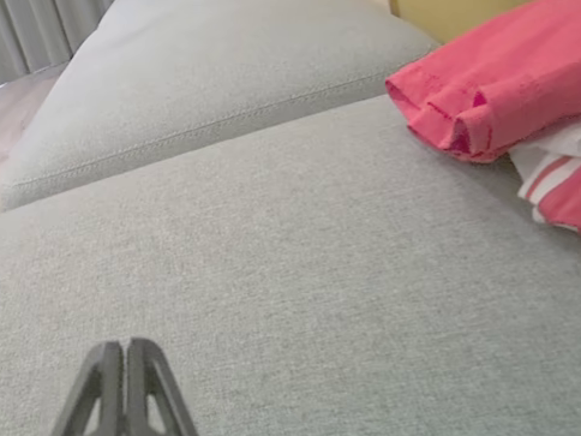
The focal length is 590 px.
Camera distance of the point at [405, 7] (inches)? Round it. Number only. 37
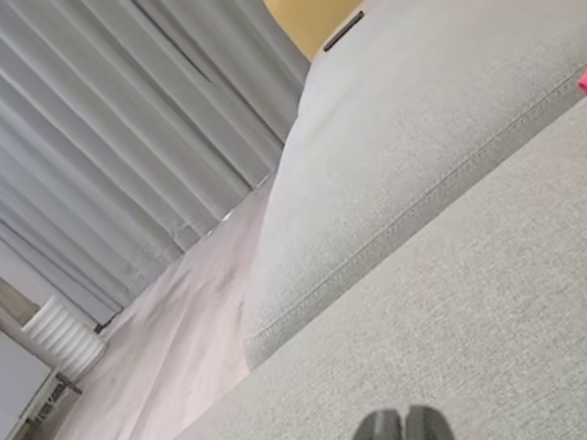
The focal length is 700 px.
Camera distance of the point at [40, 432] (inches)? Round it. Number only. 128
